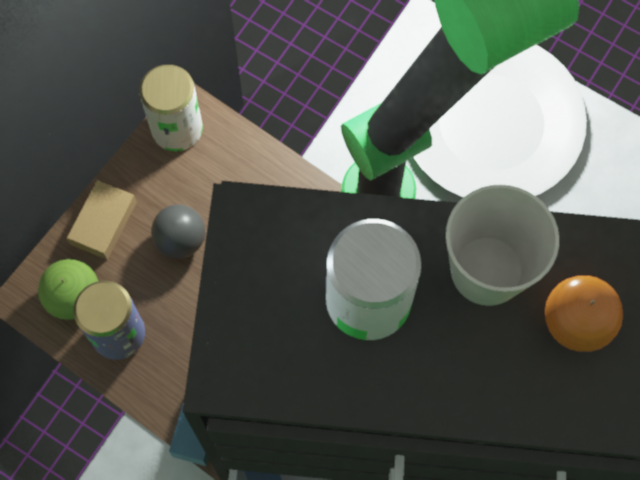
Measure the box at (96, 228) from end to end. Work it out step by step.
Physical size: about 8.8 cm
Edge pixels: (86, 250), (117, 188)
Size in the image = sqrt((117 - 86)^2 + (250 - 188)^2) = 69 px
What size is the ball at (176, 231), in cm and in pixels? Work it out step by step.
Physical size: about 6.5 cm
Edge pixels: (154, 243), (202, 219)
Size in the image = sqrt((202 - 154)^2 + (243 - 219)^2) = 54 px
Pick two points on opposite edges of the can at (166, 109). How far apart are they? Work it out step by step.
Physical size: about 6.1 cm
Edge pixels: (146, 114), (196, 102)
Size in the image = sqrt((196 - 146)^2 + (114 - 102)^2) = 51 px
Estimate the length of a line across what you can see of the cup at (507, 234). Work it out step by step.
Physical size: about 9.3 cm
Edge pixels: (451, 270), (547, 209)
Size in the image = sqrt((547 - 451)^2 + (270 - 209)^2) = 114 px
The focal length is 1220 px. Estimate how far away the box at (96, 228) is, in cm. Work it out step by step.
Distance from the camera = focal length * physical size / size in the image = 1220 * 8.8 / 69 = 155.6 cm
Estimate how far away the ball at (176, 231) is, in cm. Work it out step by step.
Distance from the camera = focal length * physical size / size in the image = 1220 * 6.5 / 54 = 146.9 cm
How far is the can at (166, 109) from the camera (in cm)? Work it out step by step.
Distance from the camera = focal length * physical size / size in the image = 1220 * 6.1 / 51 = 145.9 cm
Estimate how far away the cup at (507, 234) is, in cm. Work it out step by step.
Distance from the camera = focal length * physical size / size in the image = 1220 * 9.3 / 114 = 99.5 cm
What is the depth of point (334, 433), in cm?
103.8
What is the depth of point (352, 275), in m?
0.95
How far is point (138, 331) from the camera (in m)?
1.44
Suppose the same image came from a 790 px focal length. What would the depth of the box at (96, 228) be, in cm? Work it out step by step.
Distance from the camera = focal length * physical size / size in the image = 790 * 8.8 / 69 = 100.8 cm
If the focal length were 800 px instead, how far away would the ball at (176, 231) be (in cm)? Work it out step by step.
Distance from the camera = focal length * physical size / size in the image = 800 * 6.5 / 54 = 96.3 cm
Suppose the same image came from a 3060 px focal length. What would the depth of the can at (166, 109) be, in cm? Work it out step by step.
Distance from the camera = focal length * physical size / size in the image = 3060 * 6.1 / 51 = 366.0 cm
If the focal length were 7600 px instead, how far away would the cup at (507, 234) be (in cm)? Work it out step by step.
Distance from the camera = focal length * physical size / size in the image = 7600 * 9.3 / 114 = 620.0 cm
